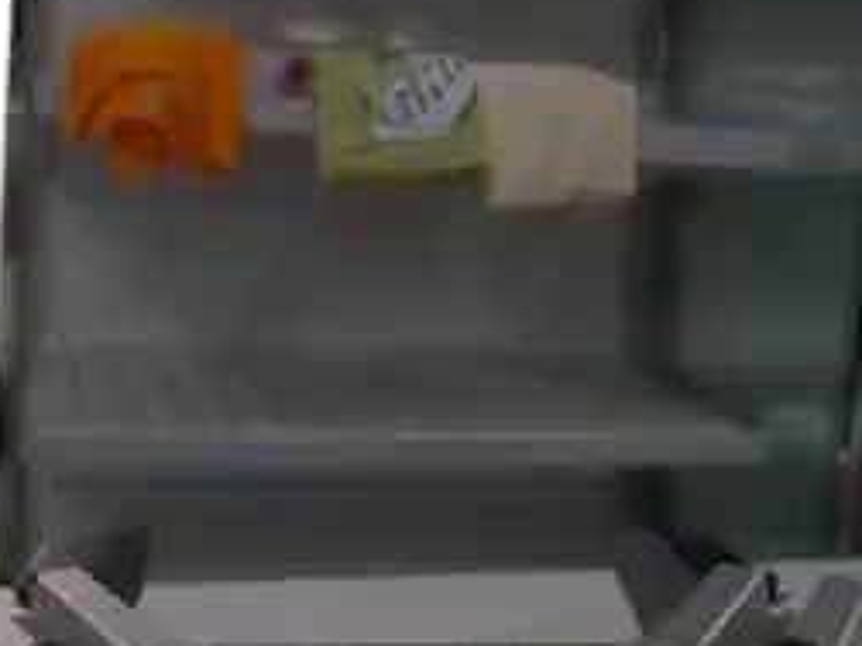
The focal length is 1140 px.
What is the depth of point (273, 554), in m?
1.600
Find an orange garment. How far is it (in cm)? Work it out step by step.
Position in the image: (156, 73)
Opposite edges: (70, 101), (242, 101)
Size in pixels = 242 - 70 = 172 px
Real size ≈ 17.2 cm
Depth = focal length × real size / size in pixels = 1140 × 17.2 / 172 = 114.0 cm
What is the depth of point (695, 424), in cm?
140.2
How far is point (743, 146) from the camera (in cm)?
136.0
